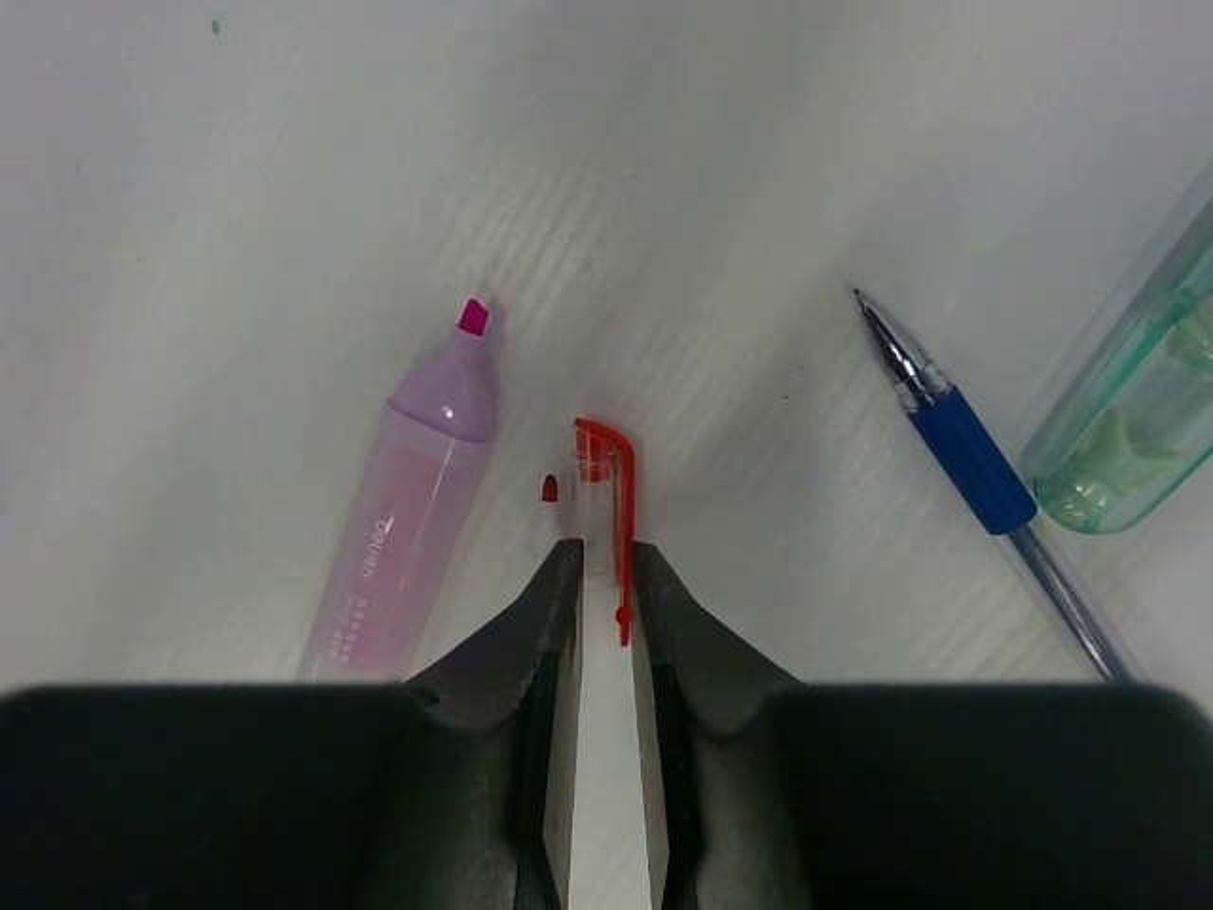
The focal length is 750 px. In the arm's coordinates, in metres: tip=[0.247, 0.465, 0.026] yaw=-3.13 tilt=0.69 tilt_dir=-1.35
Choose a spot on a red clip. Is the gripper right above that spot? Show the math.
Red clip: at (607, 482)
Spot straight below the gripper: (614, 543)
Gap right in the image ≈ -0.002 m
Gap up in the image ≈ 0.014 m
Image right, in the arm's axes = (cos(yaw), sin(yaw)) = (cos(-3.13), sin(-3.13)) = (-1.000, -0.012)
Image up, in the arm's axes = (-sin(yaw), cos(yaw)) = (0.012, -1.000)
Move = gap right × image right + gap up × image up = -0.002 × (-1.000, -0.012) + 0.014 × (0.012, -1.000) = (0.002, -0.014) m
New position = tip + move = (0.247, 0.465) + (0.002, -0.014) = (0.249, 0.451) m
Length of the move = √(0.002² + (-0.014)²) = 0.014 m
Lined up (within 0.02 m)? 0.014 < 0.02, so yes
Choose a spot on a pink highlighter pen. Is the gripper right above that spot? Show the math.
Pink highlighter pen: at (406, 522)
Spot straight below the gripper: (614, 543)
Gap right in the image ≈ -0.043 m
Gap up in the image ≈ 0.006 m
Image right, in the arm's axes = (cos(yaw), sin(yaw)) = (cos(-3.13), sin(-3.13)) = (-1.000, -0.012)
Image up, in the arm's axes = (-sin(yaw), cos(yaw)) = (0.012, -1.000)
Move = gap right × image right + gap up × image up = -0.043 × (-1.000, -0.012) + 0.006 × (0.012, -1.000) = (0.043, -0.005) m
New position = tip + move = (0.247, 0.465) + (0.043, -0.005) = (0.290, 0.460) m
Length of the move = √(0.043² + (-0.005)²) = 0.043 m
Lined up (within 0.02 m)? 0.043 ≥ 0.02, so no
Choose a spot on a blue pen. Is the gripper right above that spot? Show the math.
Blue pen: at (965, 455)
Spot straight below the gripper: (614, 543)
Gap right in the image ≈ 0.068 m
Gap up in the image ≈ 0.022 m
Image right, in the arm's axes = (cos(yaw), sin(yaw)) = (cos(-3.13), sin(-3.13)) = (-1.000, -0.012)
Image up, in the arm's axes = (-sin(yaw), cos(yaw)) = (0.012, -1.000)
Move = gap right × image right + gap up × image up = 0.068 × (-1.000, -0.012) + 0.022 × (0.012, -1.000) = (-0.068, -0.023) m
New position = tip + move = (0.247, 0.465) + (-0.068, -0.023) = (0.179, 0.442) m
Length of the move = √((-0.068)² + (-0.023)²) = 0.072 m
Lined up (within 0.02 m)? 0.072 ≥ 0.02, so no
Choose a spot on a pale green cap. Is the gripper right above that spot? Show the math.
Pale green cap: at (1140, 406)
Spot straight below the gripper: (614, 543)
Gap right in the image ≈ 0.096 m
Gap up in the image ≈ 0.032 m
Image right, in the arm's axes = (cos(yaw), sin(yaw)) = (cos(-3.13), sin(-3.13)) = (-1.000, -0.012)
Image up, in the arm's axes = (-sin(yaw), cos(yaw)) = (0.012, -1.000)
Move = gap right × image right + gap up × image up = 0.096 × (-1.000, -0.012) + 0.032 × (0.012, -1.000) = (-0.096, -0.033) m
New position = tip + move = (0.247, 0.465) + (-0.096, -0.033) = (0.151, 0.432) m
Length of the move = √((-0.096)² + (-0.033)²) = 0.102 m
Lined up (within 0.02 m)? 0.102 ≥ 0.02, so no
